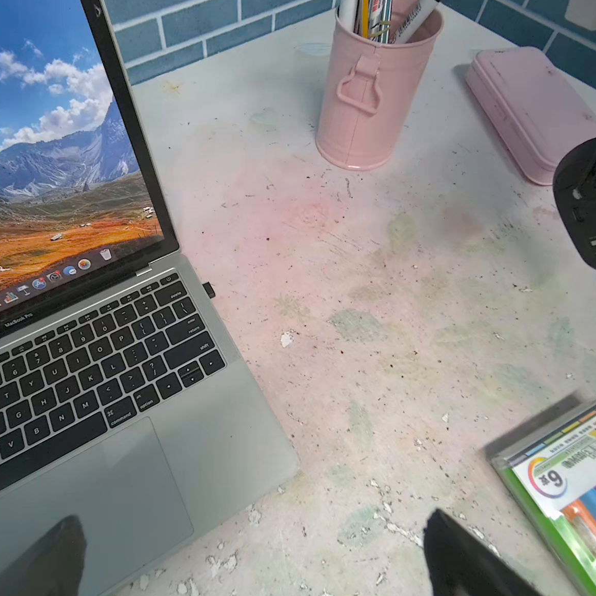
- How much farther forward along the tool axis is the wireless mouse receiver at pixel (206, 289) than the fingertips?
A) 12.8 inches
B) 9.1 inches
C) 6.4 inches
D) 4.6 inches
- B
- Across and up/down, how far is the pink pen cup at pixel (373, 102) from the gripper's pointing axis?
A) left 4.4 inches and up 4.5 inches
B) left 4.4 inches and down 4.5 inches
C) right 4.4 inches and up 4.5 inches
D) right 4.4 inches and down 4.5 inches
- C
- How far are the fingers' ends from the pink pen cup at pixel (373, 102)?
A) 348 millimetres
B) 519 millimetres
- A
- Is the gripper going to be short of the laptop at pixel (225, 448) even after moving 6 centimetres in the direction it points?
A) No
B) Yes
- B
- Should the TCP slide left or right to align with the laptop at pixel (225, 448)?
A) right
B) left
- B
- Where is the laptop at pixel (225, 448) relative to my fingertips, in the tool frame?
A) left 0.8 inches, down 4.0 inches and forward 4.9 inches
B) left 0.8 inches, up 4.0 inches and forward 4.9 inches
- A
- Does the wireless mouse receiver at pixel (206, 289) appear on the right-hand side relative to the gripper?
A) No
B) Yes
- A
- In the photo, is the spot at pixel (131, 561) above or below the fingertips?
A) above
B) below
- B
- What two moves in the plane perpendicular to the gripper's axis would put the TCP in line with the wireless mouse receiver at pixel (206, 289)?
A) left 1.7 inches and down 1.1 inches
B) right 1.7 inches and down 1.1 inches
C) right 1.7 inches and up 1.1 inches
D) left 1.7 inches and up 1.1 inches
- A
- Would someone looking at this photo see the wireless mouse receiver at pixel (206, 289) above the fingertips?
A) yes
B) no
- A
